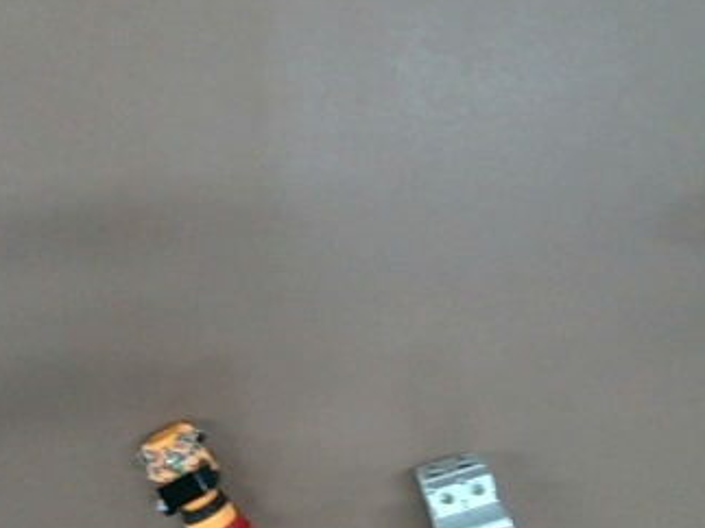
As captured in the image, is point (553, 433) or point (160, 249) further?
point (553, 433)

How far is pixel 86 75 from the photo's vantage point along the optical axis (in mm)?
463

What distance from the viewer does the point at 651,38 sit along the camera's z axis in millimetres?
492

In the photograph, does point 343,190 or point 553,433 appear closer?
point 343,190

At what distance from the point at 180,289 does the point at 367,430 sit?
0.140m

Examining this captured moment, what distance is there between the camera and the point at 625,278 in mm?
509

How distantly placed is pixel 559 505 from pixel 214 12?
1.162 feet

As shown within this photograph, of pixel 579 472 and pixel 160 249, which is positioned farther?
pixel 579 472

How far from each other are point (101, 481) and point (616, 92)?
1.230 feet

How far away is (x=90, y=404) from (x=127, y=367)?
3.2 cm

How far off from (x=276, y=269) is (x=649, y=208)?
216 mm

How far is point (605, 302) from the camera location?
1.671 ft

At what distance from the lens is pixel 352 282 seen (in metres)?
0.493

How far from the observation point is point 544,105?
491 mm

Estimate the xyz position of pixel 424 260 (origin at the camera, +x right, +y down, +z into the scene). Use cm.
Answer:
(4.0, -0.2, 49.6)

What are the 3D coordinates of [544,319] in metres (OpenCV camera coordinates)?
(0.110, 0.033, 0.507)

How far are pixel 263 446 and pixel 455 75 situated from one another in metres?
0.242

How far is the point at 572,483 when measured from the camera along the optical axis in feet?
1.714

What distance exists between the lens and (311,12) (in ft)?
1.547

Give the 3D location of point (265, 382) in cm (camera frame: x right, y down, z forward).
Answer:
(-5.2, 7.0, 49.6)

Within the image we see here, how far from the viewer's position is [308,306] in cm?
49.3
